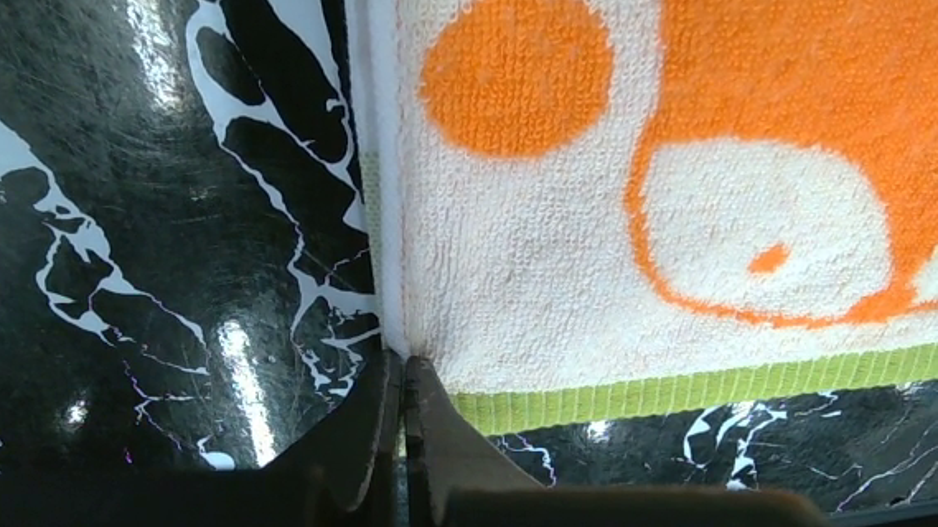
The side offset from the fingertips to the cloth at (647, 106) works out to 42 mm right.
The forward offset of the cloth from the gripper's fingertips along the approach axis is 14 mm.
